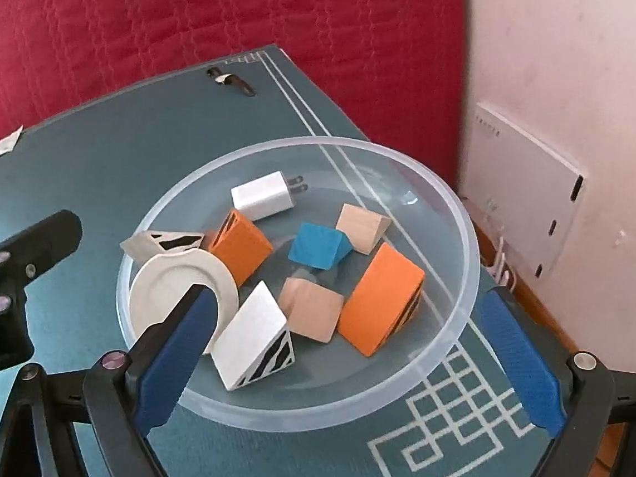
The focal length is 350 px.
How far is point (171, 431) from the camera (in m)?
0.136
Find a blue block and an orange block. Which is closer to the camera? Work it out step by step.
Blue block: pixel (319, 246), depth ≈ 21.1 cm
Orange block: pixel (385, 299), depth ≈ 17.4 cm
Comparison: 17.4 < 21.1
Answer: orange block
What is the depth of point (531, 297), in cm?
85.8
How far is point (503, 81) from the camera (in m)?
0.780
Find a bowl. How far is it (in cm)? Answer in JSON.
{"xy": [332, 384], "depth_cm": 16.4}
